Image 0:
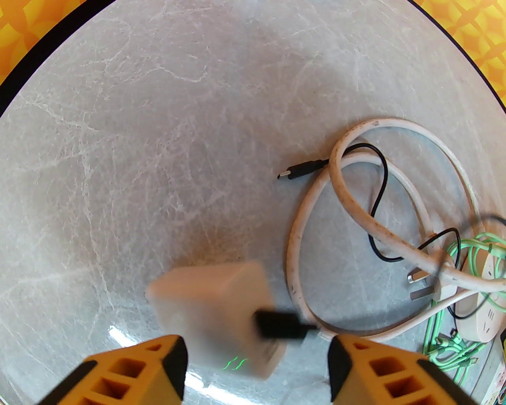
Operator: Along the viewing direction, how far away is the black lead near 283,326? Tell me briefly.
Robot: Roughly 11.1 cm.
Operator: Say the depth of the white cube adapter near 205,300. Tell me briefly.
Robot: It's about 10.3 cm away.
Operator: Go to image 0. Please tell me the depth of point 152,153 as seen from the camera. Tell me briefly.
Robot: It's about 15.0 cm away.
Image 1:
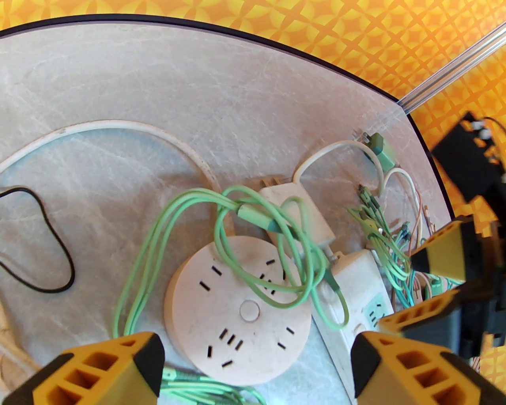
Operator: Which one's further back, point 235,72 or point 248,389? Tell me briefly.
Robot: Point 235,72 is further.
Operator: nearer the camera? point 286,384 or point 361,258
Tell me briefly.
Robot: The nearer one is point 286,384.
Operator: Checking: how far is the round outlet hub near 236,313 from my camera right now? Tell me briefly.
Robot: The depth is 15.6 cm.
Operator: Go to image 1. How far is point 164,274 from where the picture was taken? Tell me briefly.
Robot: It's 17.3 cm away.
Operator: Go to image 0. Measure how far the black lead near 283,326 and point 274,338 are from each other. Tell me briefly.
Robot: Best guess: 0.8 cm.
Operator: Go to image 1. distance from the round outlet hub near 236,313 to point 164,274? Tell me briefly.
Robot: It comes to 5.7 cm.
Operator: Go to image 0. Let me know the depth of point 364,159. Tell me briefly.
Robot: Around 17.1 cm.
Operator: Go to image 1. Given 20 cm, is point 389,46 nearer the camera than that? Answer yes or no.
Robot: no
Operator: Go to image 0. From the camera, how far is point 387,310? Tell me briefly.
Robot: Roughly 16.4 cm from the viewpoint.
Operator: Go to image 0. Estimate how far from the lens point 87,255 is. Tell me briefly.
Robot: About 13.5 cm from the camera.
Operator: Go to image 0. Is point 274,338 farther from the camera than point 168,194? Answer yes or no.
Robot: no
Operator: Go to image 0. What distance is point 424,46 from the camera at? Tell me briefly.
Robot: Depth: 21.9 cm.
